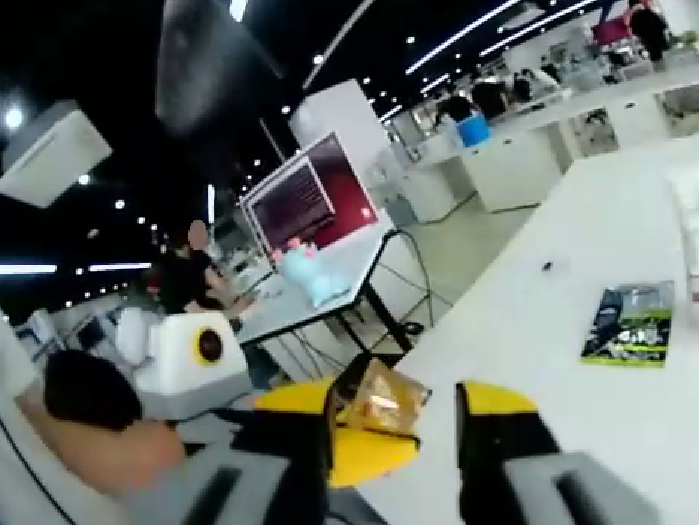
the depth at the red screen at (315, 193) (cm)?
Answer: 69.8 centimeters.
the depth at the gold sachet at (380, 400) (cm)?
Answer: 13.4 centimeters.
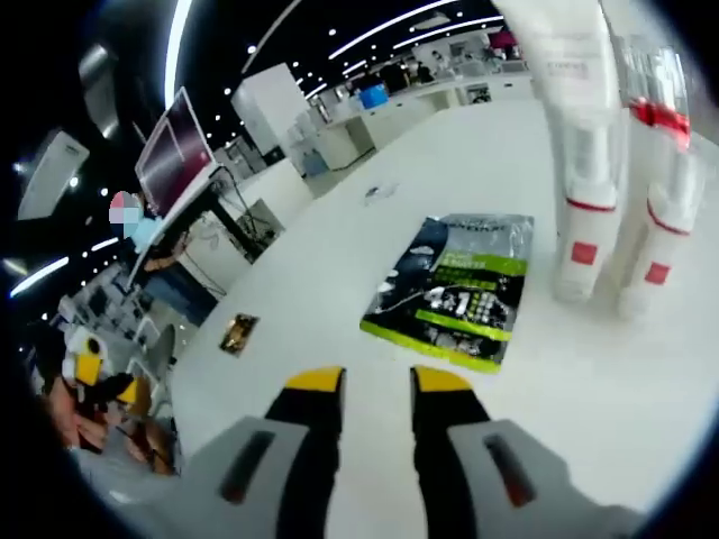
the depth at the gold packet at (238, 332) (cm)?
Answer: 26.1 centimeters.
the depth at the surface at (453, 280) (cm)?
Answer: 17.8 centimeters.
